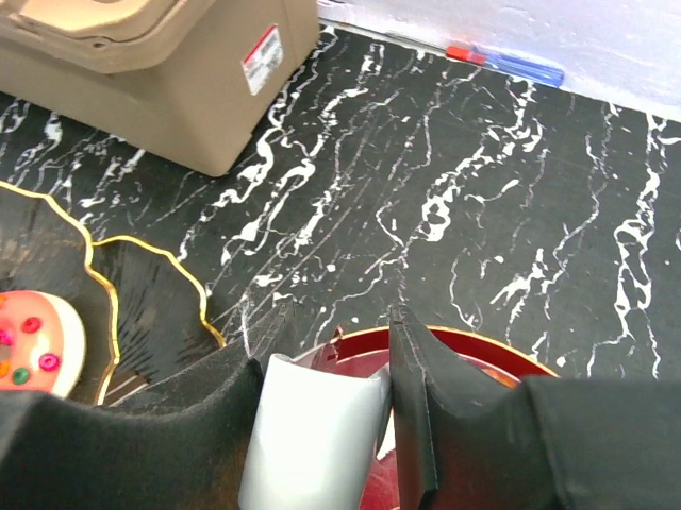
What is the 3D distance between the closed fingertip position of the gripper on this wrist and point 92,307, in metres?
0.153

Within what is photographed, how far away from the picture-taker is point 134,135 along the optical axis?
419 millimetres

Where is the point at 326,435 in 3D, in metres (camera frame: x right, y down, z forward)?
(-0.003, 0.037, 0.093)

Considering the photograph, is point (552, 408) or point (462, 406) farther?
point (462, 406)

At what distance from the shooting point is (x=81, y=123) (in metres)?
0.478

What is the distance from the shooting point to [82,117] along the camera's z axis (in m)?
0.441

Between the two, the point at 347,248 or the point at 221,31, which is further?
the point at 347,248

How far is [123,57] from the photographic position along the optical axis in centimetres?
26.9

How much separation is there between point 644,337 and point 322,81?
1.206 ft

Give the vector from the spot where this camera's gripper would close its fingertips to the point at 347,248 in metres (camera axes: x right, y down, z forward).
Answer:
(0.006, -0.025, 0.238)

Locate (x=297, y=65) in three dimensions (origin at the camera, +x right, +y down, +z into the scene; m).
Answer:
(-0.042, -0.189, 0.463)

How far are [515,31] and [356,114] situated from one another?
0.566 feet

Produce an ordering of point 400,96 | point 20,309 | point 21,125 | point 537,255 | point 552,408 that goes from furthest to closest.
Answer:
1. point 21,125
2. point 400,96
3. point 537,255
4. point 20,309
5. point 552,408

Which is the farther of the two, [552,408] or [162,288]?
[162,288]

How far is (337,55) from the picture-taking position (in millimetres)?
482

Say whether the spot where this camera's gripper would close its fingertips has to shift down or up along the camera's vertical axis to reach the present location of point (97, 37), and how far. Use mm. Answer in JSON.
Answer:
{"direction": "up", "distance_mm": 137}

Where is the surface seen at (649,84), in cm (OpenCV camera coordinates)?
(28.0, -15.5, 40.1)

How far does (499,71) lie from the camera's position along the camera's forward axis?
45.3 centimetres

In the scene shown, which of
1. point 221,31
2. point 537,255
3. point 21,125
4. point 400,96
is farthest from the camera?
point 21,125

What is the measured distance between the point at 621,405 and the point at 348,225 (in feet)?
1.199

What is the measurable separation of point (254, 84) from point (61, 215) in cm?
21.3

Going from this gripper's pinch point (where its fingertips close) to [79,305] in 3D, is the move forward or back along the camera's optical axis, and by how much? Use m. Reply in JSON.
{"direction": "forward", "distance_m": 0.090}

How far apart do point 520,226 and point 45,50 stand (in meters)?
0.356

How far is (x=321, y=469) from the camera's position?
9.1cm

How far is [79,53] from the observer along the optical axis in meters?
0.270

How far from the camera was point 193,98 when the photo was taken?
1.117 feet

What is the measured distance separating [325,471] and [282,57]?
1.354 ft
